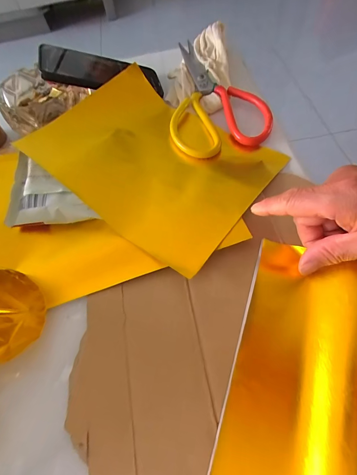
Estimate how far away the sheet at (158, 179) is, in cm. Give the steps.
Edge pixels: (32, 132), (200, 270)
Physical size ≈ 24.5 cm
Apparent size = √((200 - 32)² + (270 - 132)²) = 217 px
Focal length ≈ 270 px
Depth = focal length × physical size / apparent size = 270 × 24.5 / 217 = 30.5 cm
